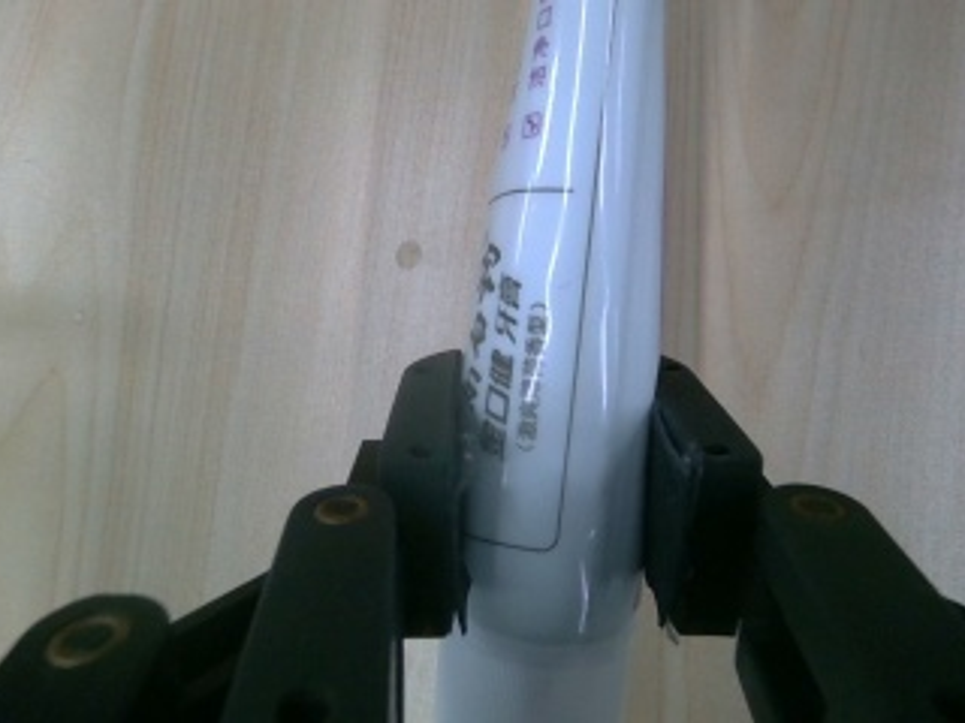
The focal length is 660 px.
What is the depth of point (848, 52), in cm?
14.4
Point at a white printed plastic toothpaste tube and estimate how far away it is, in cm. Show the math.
Pixel: (562, 344)
Edge pixels: (465, 354), (654, 369)
Size in the image = √((654 − 465)² + (369 − 354)²) = 190 px
Physical size ≈ 2.6 cm
Distance = focal length × physical size / size in the image = 660 × 2.6 / 190 = 9.0 cm
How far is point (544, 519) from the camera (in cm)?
8.6
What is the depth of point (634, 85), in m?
0.088
